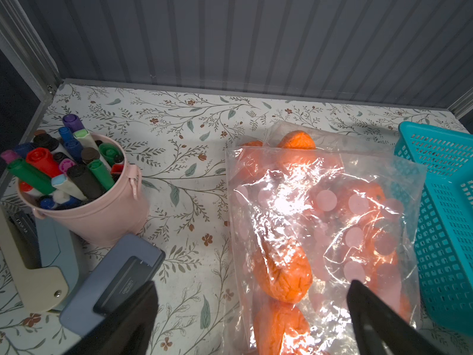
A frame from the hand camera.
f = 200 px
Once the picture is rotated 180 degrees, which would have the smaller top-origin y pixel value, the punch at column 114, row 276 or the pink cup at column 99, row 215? The punch
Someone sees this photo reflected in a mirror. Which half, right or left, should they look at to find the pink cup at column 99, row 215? Right
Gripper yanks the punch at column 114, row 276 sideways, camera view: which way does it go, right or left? Right
